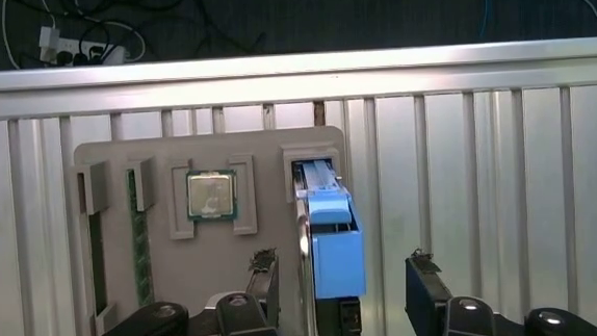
Which is the far one, the disk or the green memory stick? Use a full sentence.
Answer: From the camera's viewpoint, the farther of the disk and the green memory stick is the green memory stick.
Is the square processor chip's width under 7cm? Answer yes or no.
Answer: Yes
Report the depth value at the grey holder tray. Use a full sentence.
Answer: The grey holder tray lies at roughly 31.1cm from the camera.
I'd like the distance from the camera to the slatted metal counter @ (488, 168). Use a full sentence.
Answer: The camera depth at the slatted metal counter is 32.9cm.
what depth is the square processor chip at
Use a full sentence.
Answer: By my estimate, the square processor chip is 30.2cm from the camera.
